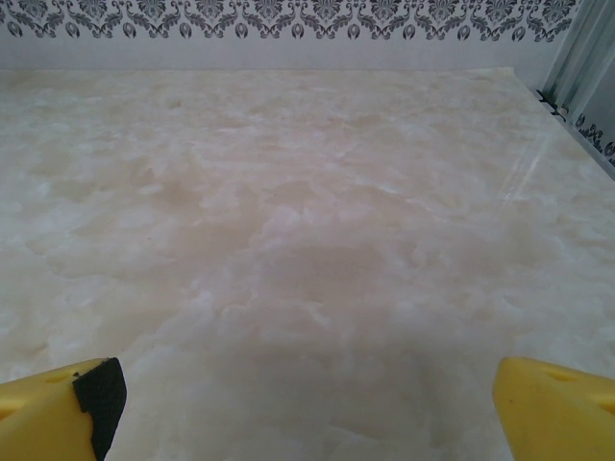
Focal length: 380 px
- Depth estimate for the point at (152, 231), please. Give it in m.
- Depth: 0.249 m.
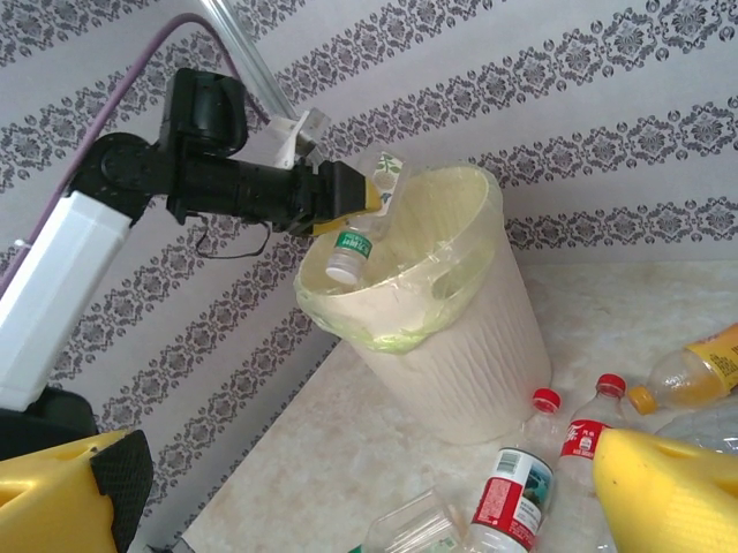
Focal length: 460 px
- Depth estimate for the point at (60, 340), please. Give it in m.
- Depth: 0.378 m.
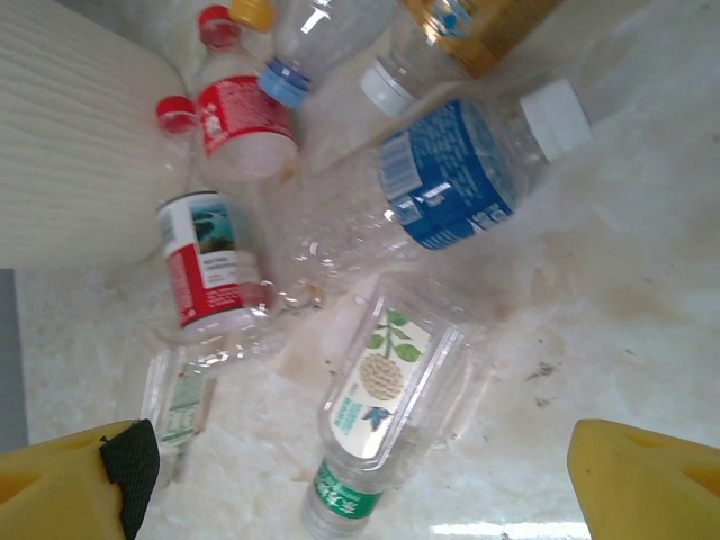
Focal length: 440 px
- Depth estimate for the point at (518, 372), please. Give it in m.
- Depth: 0.233 m.
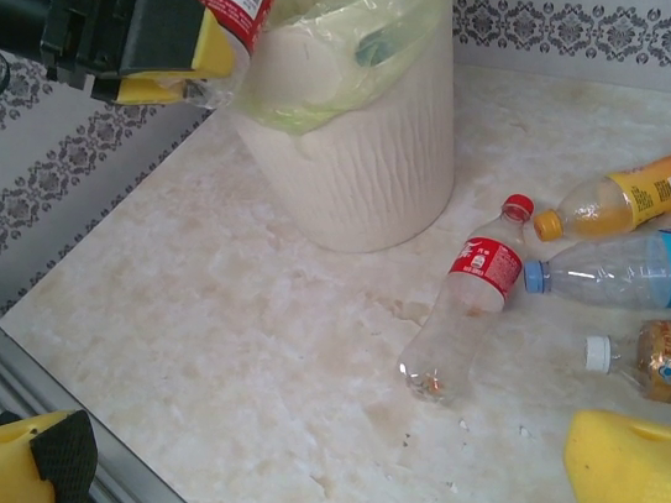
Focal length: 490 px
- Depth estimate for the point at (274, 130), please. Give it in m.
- Depth: 0.430 m.
